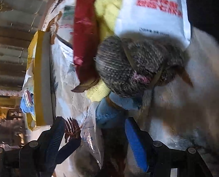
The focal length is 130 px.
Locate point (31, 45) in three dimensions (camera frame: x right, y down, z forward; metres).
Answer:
(-0.278, -0.157, 0.379)

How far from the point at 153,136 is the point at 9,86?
9.415 ft

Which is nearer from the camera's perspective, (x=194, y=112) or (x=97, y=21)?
(x=194, y=112)

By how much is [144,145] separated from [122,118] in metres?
0.067

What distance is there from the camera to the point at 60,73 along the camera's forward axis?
240 mm

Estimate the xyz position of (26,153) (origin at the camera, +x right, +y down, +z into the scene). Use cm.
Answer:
(-4.9, 4.1, 5.7)

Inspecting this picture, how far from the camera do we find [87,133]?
0.154 m

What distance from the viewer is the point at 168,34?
105mm

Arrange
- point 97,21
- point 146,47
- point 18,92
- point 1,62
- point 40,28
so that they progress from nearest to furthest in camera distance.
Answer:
point 146,47
point 97,21
point 40,28
point 1,62
point 18,92

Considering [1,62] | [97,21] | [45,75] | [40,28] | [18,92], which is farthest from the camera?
[18,92]

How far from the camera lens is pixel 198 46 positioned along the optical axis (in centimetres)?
9.5

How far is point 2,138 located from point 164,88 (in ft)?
11.039

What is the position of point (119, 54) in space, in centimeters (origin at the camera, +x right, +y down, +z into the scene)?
(0.8, -2.7, 9.8)

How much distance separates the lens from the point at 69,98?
0.728 ft

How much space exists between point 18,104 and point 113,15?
9.547ft

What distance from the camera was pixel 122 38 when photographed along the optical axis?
0.336 ft

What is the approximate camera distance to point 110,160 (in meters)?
0.160

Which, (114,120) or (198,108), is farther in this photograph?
(114,120)

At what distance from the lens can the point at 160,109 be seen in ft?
0.392

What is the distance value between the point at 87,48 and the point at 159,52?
0.071 metres

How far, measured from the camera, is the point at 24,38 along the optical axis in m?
1.066

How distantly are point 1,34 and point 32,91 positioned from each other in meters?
1.193
